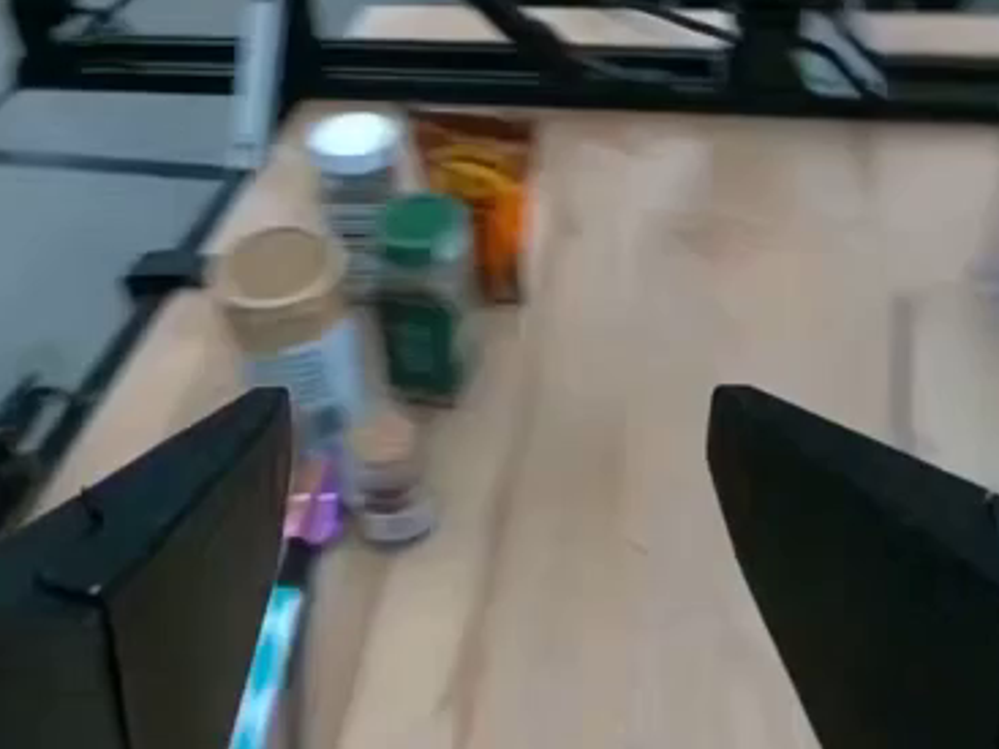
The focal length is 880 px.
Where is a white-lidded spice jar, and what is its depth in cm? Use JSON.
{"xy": [279, 268], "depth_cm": 39.1}
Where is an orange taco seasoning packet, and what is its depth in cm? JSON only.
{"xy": [477, 145], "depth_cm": 45.8}
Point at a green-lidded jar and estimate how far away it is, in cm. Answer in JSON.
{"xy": [423, 224], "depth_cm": 40.4}
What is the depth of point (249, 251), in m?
0.395
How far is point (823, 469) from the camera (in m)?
0.081
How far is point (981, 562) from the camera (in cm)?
6.3
